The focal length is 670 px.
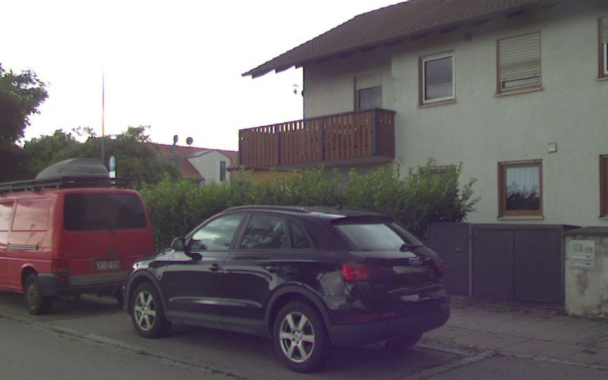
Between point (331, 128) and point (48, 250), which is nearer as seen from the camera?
point (48, 250)

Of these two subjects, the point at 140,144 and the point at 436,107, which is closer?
the point at 436,107

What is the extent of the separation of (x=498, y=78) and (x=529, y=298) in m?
7.00

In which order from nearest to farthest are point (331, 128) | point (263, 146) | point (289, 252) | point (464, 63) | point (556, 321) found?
point (289, 252)
point (556, 321)
point (464, 63)
point (331, 128)
point (263, 146)

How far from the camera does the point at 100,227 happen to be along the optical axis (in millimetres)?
10154

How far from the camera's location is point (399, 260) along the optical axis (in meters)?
6.51

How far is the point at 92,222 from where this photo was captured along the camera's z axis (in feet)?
33.6

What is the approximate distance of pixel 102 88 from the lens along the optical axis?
19.3 meters

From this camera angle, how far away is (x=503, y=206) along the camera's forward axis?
15.3m

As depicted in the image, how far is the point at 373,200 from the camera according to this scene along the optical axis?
39.5 feet

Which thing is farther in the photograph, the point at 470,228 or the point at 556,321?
the point at 470,228

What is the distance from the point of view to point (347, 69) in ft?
64.3

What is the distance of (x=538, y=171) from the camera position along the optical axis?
14.7m

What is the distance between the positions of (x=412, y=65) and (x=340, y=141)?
2.68m

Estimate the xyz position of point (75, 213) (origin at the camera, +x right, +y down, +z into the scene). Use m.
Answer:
(-3.41, 0.35, 10.07)

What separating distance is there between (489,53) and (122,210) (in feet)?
30.8

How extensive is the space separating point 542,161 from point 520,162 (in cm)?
52

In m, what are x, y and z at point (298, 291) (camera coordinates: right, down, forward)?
(-0.05, 0.97, 6.53)

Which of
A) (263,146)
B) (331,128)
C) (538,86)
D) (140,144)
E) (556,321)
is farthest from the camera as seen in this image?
(140,144)

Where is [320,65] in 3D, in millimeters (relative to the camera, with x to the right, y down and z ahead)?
(464, -3290, 18459)

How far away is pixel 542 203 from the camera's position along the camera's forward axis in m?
17.4

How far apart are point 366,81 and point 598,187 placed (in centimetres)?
743

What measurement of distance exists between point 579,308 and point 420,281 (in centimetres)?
400
